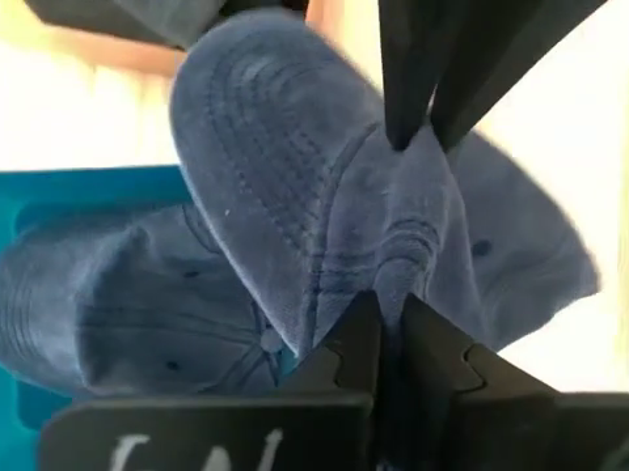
The z-distance from the camera to the surface at <54, 161> is 324mm.
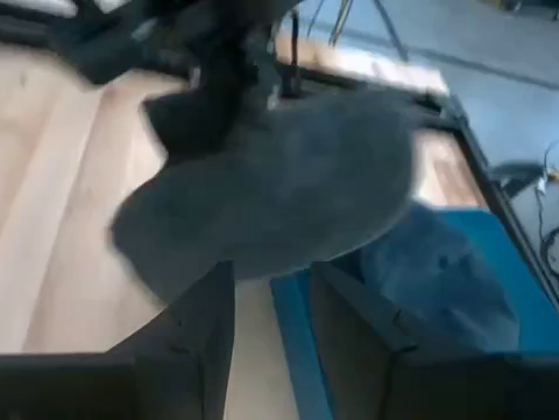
The z-distance from the camera to the surface at <9, 333> is 266mm.
